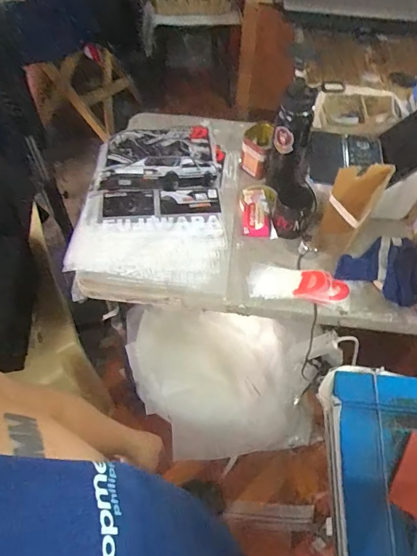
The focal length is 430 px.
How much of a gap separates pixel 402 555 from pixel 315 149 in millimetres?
787

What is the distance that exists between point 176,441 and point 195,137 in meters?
0.801

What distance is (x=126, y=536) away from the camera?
11.95 inches

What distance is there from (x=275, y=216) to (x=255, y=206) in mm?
59

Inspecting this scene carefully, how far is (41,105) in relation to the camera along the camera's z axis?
2446mm

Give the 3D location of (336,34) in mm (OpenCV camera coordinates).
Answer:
(494, -937, 1650)

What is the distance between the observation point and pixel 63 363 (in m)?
1.224

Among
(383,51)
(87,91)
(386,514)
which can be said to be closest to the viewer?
(386,514)

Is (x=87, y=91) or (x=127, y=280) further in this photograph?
(x=87, y=91)

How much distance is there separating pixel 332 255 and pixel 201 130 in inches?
20.12

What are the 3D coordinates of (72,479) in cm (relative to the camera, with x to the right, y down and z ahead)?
(-8.6, 12.7, 27.1)

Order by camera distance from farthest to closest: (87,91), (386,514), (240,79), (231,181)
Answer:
(240,79)
(87,91)
(231,181)
(386,514)

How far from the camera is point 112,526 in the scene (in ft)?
0.932

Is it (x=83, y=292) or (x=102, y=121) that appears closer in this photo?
(x=83, y=292)

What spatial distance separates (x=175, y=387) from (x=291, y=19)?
1479 mm

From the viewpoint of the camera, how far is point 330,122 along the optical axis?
1107 millimetres

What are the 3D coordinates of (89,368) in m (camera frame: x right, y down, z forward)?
(-0.350, 0.267, 1.265)

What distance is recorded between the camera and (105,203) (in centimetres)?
105.4

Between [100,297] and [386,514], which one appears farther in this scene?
[100,297]

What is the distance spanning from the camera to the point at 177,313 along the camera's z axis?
1246 mm

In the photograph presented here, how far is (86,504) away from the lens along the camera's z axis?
0.891 ft

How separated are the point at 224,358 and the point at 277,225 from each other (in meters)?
0.431

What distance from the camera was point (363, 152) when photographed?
3.222 feet
